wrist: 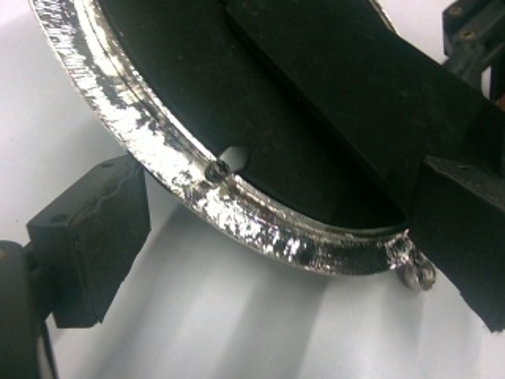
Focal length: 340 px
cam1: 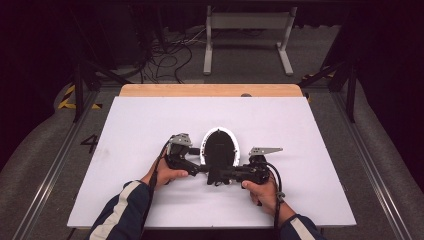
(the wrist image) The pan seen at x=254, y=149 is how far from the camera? about 93 millimeters
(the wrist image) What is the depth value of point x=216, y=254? about 118 millimeters
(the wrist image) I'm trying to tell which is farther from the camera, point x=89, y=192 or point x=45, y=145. point x=45, y=145
